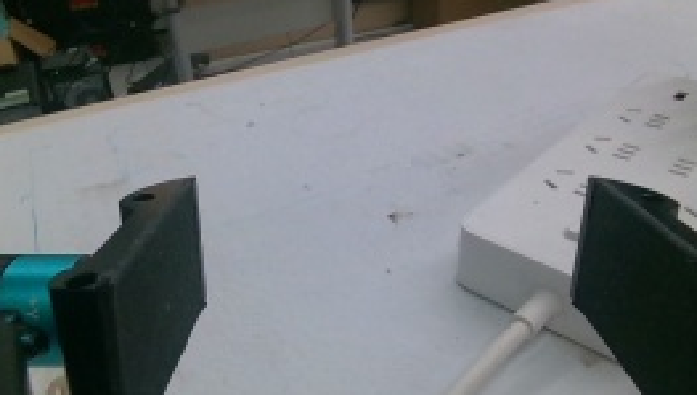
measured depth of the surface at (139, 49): 2.672 m
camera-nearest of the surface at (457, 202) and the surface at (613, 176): the surface at (613, 176)
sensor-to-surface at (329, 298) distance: 0.247 m
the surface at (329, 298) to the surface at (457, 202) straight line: 0.096 m
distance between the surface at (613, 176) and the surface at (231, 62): 2.266 m
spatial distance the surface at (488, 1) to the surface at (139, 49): 1.639 m
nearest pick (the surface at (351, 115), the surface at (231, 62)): the surface at (351, 115)
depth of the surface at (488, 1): 2.688 m
